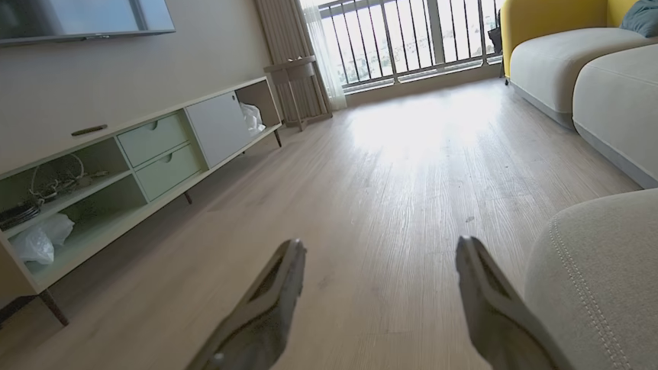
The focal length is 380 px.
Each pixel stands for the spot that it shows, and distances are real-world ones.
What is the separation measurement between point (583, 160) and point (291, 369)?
1.173 metres

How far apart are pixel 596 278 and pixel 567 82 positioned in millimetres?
1355

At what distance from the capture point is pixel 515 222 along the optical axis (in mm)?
1030

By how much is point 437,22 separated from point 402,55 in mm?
410

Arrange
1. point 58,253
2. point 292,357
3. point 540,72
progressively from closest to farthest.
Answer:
point 292,357
point 58,253
point 540,72

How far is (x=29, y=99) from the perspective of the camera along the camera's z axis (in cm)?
153.3

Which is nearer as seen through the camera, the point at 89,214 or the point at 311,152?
the point at 89,214

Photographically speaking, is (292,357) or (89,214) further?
(89,214)

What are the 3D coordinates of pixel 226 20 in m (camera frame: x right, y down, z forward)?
(-0.741, -1.200, 2.865)

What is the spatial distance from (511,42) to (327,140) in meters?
1.366

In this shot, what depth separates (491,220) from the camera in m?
1.075

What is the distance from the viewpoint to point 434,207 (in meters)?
1.252

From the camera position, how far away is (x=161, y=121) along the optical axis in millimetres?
1693

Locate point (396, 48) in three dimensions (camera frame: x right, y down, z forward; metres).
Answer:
(0.624, -1.257, 3.425)

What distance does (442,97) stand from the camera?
2.846 metres

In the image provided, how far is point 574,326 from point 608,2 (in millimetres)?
2375

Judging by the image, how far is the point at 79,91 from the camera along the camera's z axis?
1726 millimetres

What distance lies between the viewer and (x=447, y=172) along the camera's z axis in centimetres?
149.1

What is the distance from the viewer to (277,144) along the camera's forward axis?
278.9 cm

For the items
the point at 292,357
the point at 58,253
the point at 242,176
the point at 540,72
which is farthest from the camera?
the point at 242,176

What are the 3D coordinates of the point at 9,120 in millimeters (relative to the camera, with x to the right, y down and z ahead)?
(-1138, -230, 1463)

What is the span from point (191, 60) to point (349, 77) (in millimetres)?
1604

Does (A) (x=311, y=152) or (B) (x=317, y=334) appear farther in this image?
(A) (x=311, y=152)
